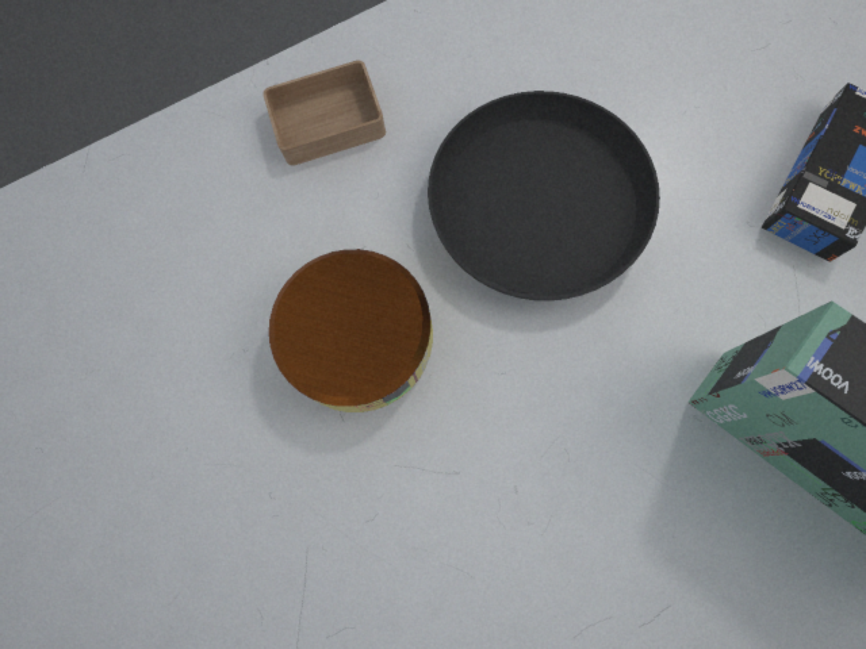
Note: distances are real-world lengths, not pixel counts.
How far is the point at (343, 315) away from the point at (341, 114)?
Roughly 148 millimeters
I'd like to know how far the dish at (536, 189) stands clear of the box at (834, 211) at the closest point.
Roughly 65 millimeters
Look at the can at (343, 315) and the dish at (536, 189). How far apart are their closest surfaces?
Roughly 25 millimeters
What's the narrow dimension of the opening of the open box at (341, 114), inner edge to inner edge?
Roughly 43 millimeters
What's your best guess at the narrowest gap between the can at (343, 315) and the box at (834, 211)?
Roughly 200 millimeters
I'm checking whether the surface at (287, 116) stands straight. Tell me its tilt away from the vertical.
Roughly 90 degrees
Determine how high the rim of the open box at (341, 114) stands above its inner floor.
Roughly 16 millimeters
